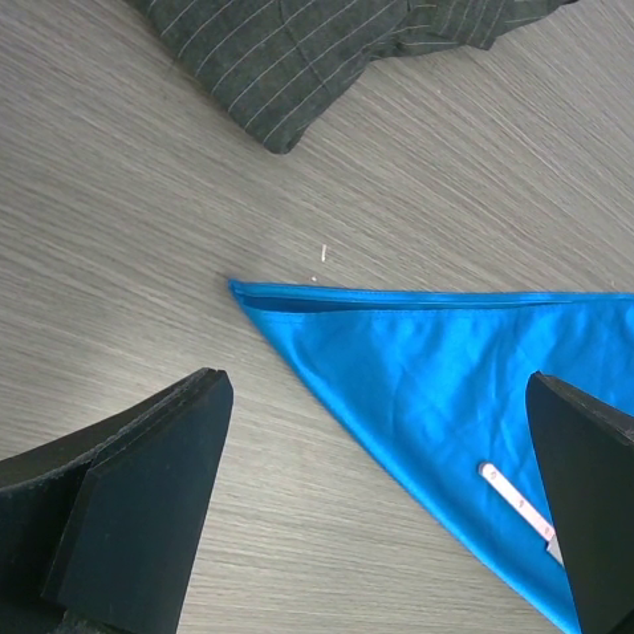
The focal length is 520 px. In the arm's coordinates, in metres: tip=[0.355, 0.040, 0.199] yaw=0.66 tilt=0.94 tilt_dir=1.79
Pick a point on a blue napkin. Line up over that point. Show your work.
Blue napkin: at (423, 372)
Where the gripper would land: (221, 336)
Gap right in the image ≈ 0.144 m
Gap up in the image ≈ -0.032 m
Image right, in the arm's axes = (cos(yaw), sin(yaw)) = (cos(0.66), sin(0.66)) = (0.790, 0.613)
Image up, in the arm's axes = (-sin(yaw), cos(yaw)) = (-0.613, 0.790)
Move = gap right × image right + gap up × image up = 0.144 × (0.790, 0.613) + (-0.032) × (-0.613, 0.790) = (0.133, 0.063) m
Target = tip + move = (0.355, 0.040) + (0.133, 0.063) = (0.488, 0.103) m
Distance to move = √(0.133² + 0.063²) = 0.147 m
Lined up already (within 0.02 m)? 0.147 ≥ 0.02, so no
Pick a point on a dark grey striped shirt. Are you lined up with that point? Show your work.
Dark grey striped shirt: at (273, 60)
Where the gripper would land: (221, 336)
Gap right in the image ≈ 0.018 m
Gap up in the image ≈ 0.147 m
Image right, in the arm's axes = (cos(yaw), sin(yaw)) = (cos(0.66), sin(0.66)) = (0.790, 0.613)
Image up, in the arm's axes = (-sin(yaw), cos(yaw)) = (-0.613, 0.790)
Move = gap right × image right + gap up × image up = 0.018 × (0.790, 0.613) + 0.147 × (-0.613, 0.790) = (-0.076, 0.127) m
Target = tip + move = (0.355, 0.040) + (-0.076, 0.127) = (0.279, 0.167) m
Distance to move = √((-0.076)² + 0.127²) = 0.148 m
Lined up (within 0.02 m)? 0.148 ≥ 0.02, so no
